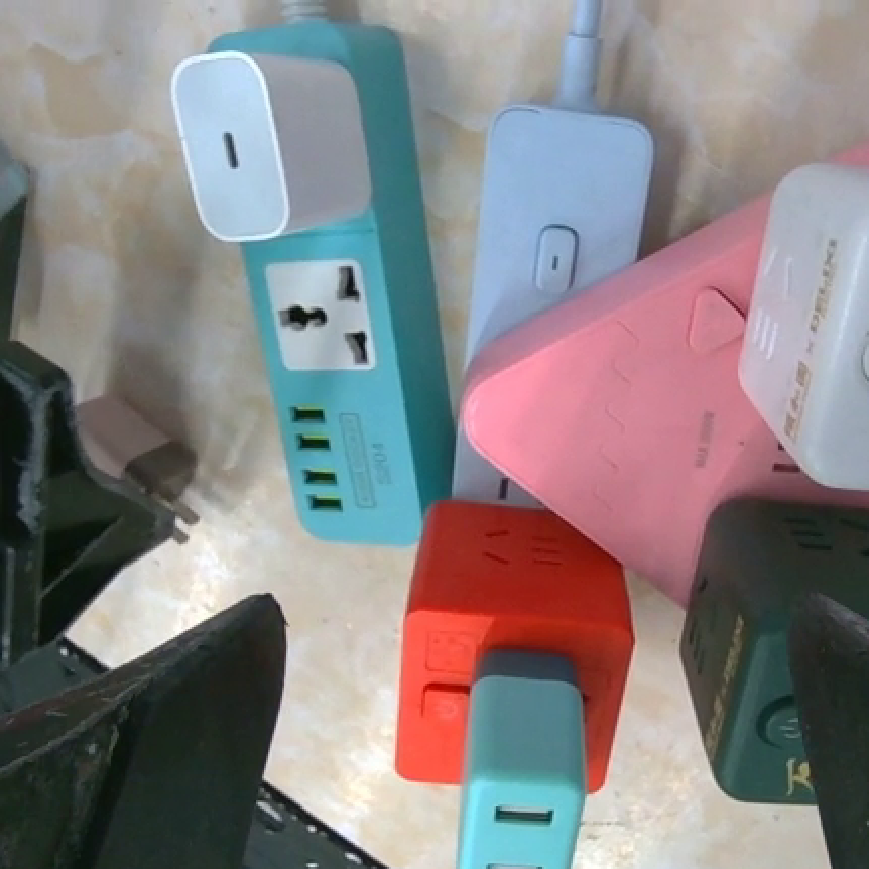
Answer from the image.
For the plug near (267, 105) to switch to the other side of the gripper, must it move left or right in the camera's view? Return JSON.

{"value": "right"}

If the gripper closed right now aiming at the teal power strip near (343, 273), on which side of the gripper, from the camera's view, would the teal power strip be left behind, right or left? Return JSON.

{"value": "left"}

